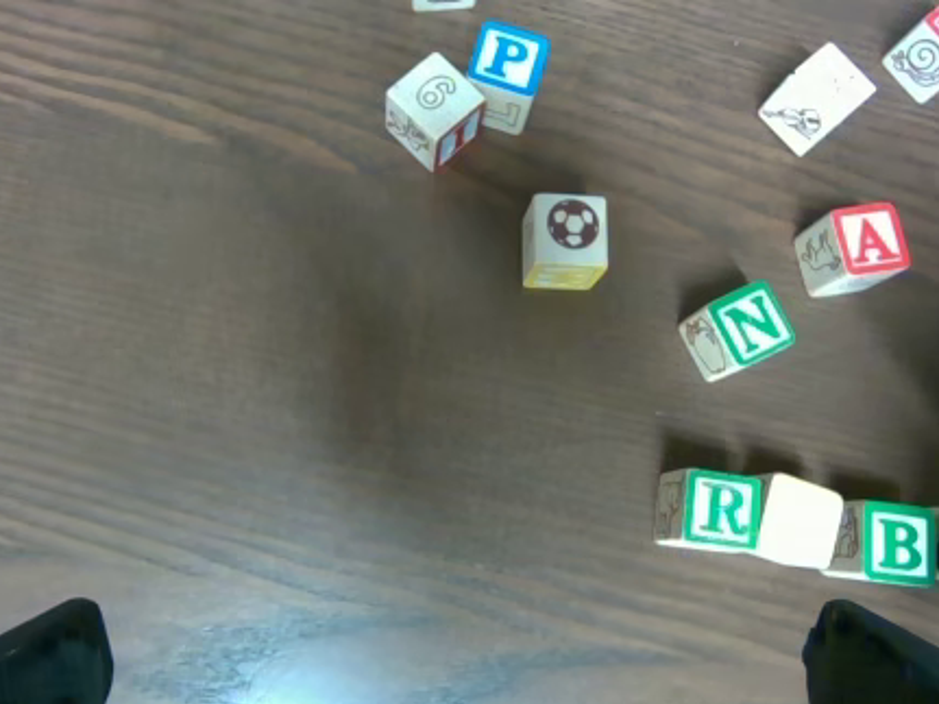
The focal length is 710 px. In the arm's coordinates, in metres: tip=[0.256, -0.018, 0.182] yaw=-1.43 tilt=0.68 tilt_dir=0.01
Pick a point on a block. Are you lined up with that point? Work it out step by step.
Block: pixel (434, 105)
Where the gripper would land if it went straight down: (397, 579)
Gap right in the picture ≈ 0.010 m
Gap up in the picture ≈ 0.189 m
Picture right, in the arm's axes = (cos(yaw), sin(yaw)) = (cos(-1.43), sin(-1.43)) = (0.140, -0.990)
Picture up, in the arm's axes = (-sin(yaw), cos(yaw)) = (0.990, 0.140)
Move = gap right × picture right + gap up × picture up = 0.010 × (0.140, -0.990) + 0.189 × (0.990, 0.140) = (0.189, 0.017) m
New position = tip + move = (0.256, -0.018) + (0.189, 0.017) = (0.445, -0.001) m
Distance to move = √(0.189² + 0.017²) = 0.190 m
Lined up (within 0.02 m)? 0.190 ≥ 0.02, so no
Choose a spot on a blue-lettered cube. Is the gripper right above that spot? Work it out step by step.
Blue-lettered cube: pixel (513, 51)
Where the gripper would land if it went straight down: (397, 579)
Gap right in the picture ≈ 0.042 m
Gap up in the picture ≈ 0.216 m
Picture right, in the arm's axes = (cos(yaw), sin(yaw)) = (cos(-1.43), sin(-1.43)) = (0.140, -0.990)
Picture up, in the arm's axes = (-sin(yaw), cos(yaw)) = (0.990, 0.140)
Move = gap right × picture right + gap up × picture up = 0.042 × (0.140, -0.990) + 0.216 × (0.990, 0.140) = (0.220, -0.011) m
New position = tip + move = (0.256, -0.018) + (0.220, -0.011) = (0.476, -0.029) m
Distance to move = √(0.220² + (-0.011)²) = 0.220 m
Lined up (within 0.02 m)? 0.220 ≥ 0.02, so no
